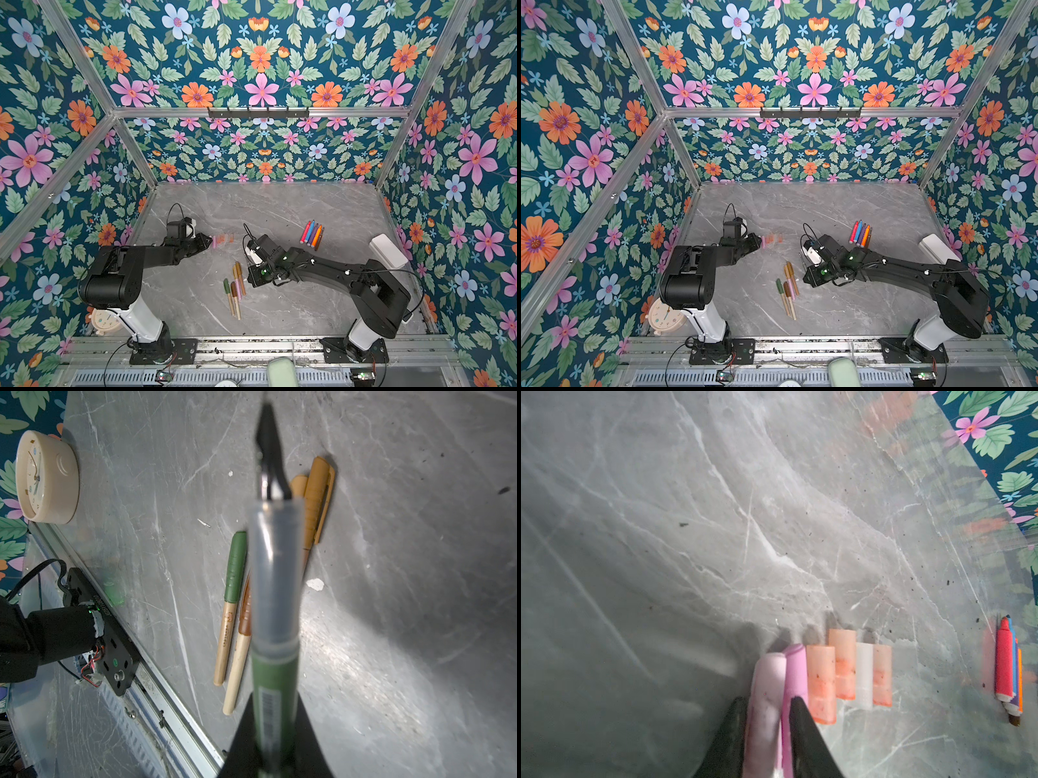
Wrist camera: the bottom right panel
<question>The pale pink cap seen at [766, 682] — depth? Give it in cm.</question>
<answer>9.5 cm</answer>
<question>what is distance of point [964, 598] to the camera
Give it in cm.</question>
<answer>28.6 cm</answer>
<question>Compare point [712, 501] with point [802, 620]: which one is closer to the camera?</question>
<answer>point [712, 501]</answer>
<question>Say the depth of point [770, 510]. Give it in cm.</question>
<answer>12.1 cm</answer>
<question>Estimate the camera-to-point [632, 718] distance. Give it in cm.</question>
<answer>7.4 cm</answer>
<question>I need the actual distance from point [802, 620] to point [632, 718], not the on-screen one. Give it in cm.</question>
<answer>8.7 cm</answer>
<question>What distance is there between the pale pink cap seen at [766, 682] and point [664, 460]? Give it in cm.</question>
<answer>10.0 cm</answer>
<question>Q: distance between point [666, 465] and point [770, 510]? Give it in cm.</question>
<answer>5.3 cm</answer>
